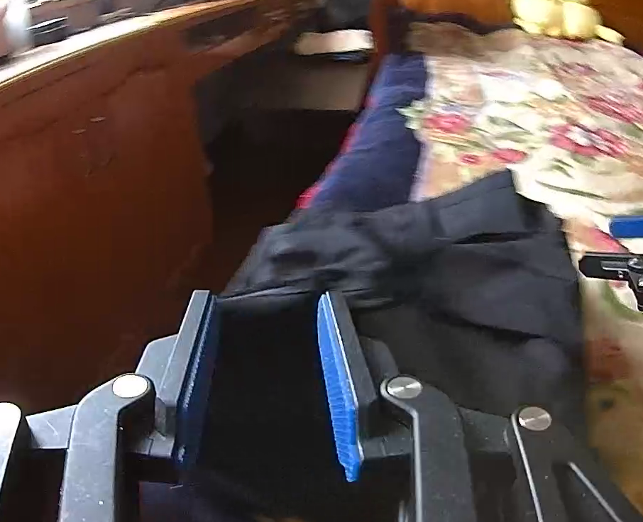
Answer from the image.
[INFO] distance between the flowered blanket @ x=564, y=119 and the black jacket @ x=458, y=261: 0.778m.
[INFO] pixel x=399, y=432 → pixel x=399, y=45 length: 1.422m.
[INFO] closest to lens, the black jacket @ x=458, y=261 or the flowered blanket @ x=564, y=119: The black jacket.
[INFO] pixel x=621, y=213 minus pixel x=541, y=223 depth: 0.216m.
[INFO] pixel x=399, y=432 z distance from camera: 0.074m.
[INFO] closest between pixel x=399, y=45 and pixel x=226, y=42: Pixel x=226, y=42.
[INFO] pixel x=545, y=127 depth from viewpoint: 0.803m.
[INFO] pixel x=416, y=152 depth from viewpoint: 0.711m.
